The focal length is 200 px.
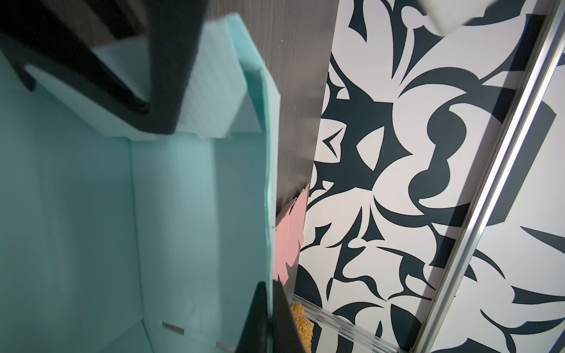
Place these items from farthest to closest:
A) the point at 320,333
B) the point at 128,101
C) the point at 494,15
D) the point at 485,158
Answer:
1. the point at 320,333
2. the point at 485,158
3. the point at 494,15
4. the point at 128,101

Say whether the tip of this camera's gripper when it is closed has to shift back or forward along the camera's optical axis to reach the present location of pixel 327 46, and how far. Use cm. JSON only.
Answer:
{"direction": "forward", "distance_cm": 37.9}

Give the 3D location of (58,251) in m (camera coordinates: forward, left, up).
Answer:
(0.108, 0.116, -0.038)

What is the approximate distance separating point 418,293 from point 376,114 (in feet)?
1.711

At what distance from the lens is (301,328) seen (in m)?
0.411

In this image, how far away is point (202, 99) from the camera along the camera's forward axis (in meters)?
0.077

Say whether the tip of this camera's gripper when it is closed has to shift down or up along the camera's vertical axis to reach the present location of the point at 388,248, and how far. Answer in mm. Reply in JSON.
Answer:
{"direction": "down", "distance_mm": 152}

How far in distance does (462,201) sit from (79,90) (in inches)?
28.23

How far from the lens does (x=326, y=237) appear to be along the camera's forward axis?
68.8 centimetres

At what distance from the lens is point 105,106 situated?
70 mm

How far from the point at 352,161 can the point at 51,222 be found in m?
0.615

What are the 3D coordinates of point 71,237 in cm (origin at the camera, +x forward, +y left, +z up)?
(11.3, 11.4, -3.2)

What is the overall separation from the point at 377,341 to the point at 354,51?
86.5cm

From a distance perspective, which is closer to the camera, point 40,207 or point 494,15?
point 40,207

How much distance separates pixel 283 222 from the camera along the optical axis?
0.441m

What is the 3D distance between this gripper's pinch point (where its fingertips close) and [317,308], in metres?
0.811

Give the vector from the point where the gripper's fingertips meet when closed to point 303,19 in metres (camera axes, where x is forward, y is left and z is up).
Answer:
(0.235, -0.057, 0.298)

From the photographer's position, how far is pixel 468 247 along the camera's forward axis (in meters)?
0.498

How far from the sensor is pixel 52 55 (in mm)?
54

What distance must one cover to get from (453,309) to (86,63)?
862 millimetres

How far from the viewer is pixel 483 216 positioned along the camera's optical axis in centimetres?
47.2

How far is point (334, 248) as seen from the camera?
0.684 metres

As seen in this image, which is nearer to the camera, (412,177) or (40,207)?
(40,207)

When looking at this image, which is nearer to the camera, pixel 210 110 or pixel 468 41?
pixel 210 110

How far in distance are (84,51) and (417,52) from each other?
63.3cm

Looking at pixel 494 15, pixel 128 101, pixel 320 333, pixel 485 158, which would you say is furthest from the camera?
pixel 320 333

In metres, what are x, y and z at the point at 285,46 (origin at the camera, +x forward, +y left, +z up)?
(0.292, -0.023, 0.182)
